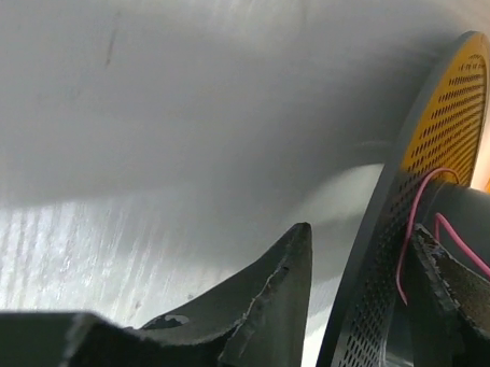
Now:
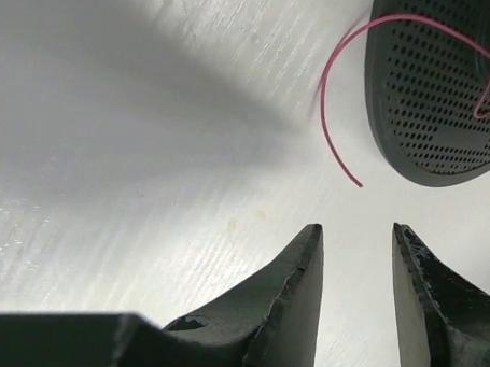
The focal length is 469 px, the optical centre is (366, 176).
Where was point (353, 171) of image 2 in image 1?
out of view
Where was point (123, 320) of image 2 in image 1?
on the gripper
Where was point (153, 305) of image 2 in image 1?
out of view
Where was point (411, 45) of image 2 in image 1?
hidden
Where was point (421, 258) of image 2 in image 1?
on the gripper
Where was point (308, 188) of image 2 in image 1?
out of view
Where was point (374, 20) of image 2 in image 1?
hidden
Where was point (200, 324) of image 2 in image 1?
on the gripper
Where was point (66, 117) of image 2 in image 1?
out of view
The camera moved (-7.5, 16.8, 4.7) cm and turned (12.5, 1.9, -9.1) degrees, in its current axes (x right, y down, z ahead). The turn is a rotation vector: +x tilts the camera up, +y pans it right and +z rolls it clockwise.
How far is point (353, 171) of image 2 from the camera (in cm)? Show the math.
In image 1: out of view, so can't triangulate
Estimated depth ≈ 19.2 cm
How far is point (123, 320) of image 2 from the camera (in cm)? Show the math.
In image 1: it moves with the camera, so can't triangulate
Estimated depth ≈ 3.3 cm
